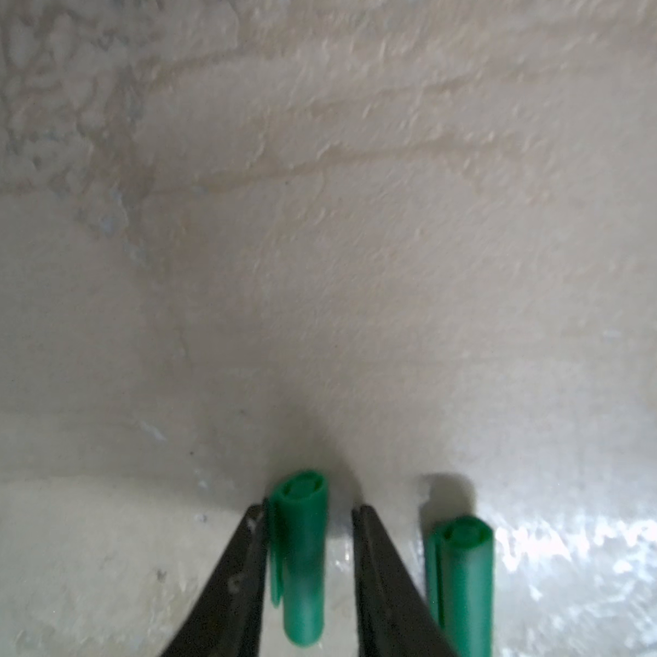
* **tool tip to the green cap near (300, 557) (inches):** 0.3
